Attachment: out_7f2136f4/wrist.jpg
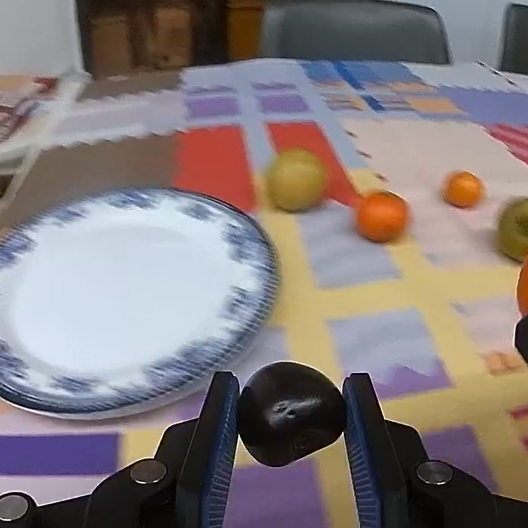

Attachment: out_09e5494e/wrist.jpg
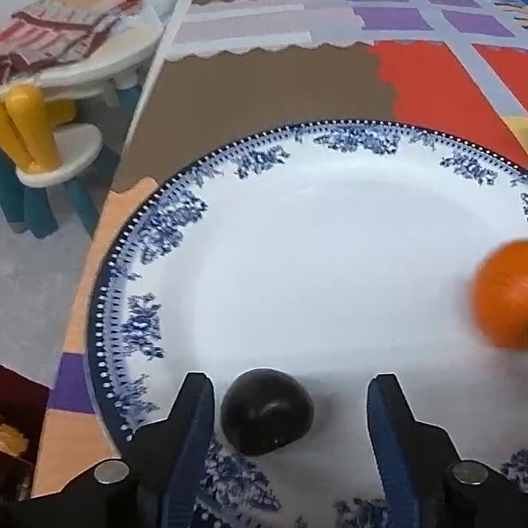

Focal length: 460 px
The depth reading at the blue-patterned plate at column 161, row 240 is 19.3 cm.
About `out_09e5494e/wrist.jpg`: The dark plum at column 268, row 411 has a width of 2.7 cm.
